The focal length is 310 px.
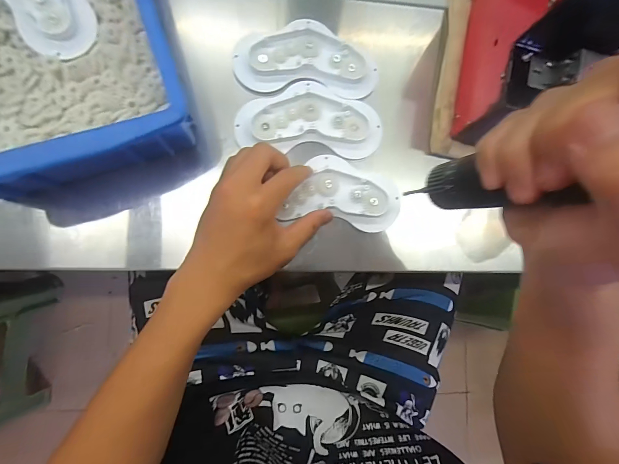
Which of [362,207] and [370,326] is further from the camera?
[370,326]

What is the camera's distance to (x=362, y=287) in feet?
1.703

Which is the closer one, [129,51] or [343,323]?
[129,51]

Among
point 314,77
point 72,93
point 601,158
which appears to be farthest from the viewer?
point 314,77

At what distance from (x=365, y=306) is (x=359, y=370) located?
0.312ft

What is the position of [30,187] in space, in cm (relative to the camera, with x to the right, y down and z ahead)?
(-25.2, -4.0, 27.9)

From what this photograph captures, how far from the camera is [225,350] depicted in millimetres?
427

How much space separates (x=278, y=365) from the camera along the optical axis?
1.419 feet

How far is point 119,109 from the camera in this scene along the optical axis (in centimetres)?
25.4

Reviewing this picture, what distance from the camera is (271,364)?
0.430 metres

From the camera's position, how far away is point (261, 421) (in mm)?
346

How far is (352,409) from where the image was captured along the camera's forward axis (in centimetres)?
34.8

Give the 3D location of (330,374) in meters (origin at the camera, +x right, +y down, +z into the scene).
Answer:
(0.030, 0.206, 0.444)

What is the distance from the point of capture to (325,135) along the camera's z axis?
12.52 inches

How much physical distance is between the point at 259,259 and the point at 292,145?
0.425 ft

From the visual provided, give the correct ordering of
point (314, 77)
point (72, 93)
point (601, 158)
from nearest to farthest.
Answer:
point (601, 158) → point (72, 93) → point (314, 77)

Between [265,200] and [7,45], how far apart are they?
0.280 meters

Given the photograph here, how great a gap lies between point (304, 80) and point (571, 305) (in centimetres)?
29.4

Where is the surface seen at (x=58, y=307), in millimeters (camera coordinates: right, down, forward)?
(-780, 234, 959)

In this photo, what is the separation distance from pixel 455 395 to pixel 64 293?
3.727ft

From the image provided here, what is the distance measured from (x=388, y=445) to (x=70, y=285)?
1.081 metres

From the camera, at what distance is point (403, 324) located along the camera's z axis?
1.529 ft

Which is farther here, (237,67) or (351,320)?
(351,320)
